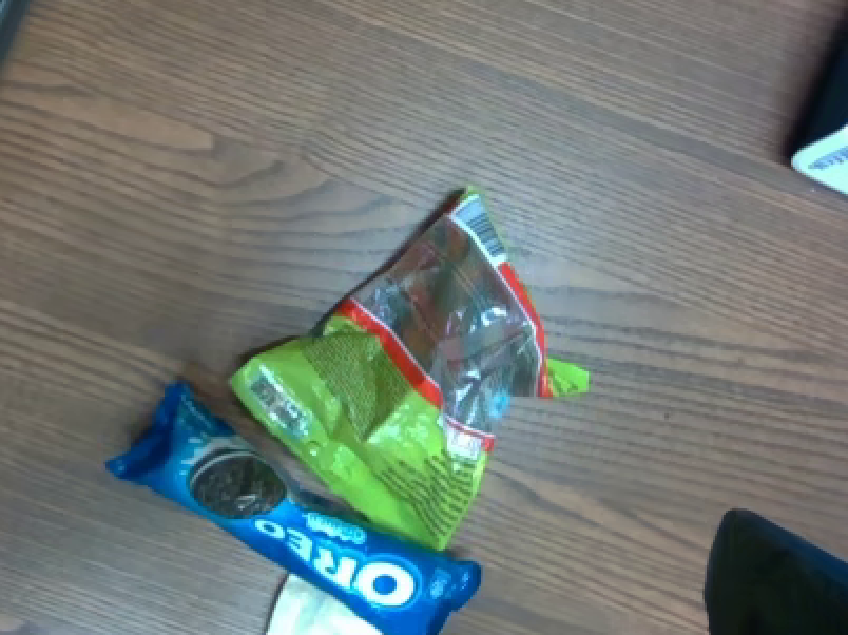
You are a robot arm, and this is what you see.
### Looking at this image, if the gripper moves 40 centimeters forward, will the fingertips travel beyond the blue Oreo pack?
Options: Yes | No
Yes

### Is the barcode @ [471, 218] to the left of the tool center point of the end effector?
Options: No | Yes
No

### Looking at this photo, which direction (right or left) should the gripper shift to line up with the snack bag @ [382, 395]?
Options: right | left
right

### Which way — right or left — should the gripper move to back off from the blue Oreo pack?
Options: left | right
left

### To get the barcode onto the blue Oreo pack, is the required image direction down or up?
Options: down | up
down

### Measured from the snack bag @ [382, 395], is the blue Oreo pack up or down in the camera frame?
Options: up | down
down

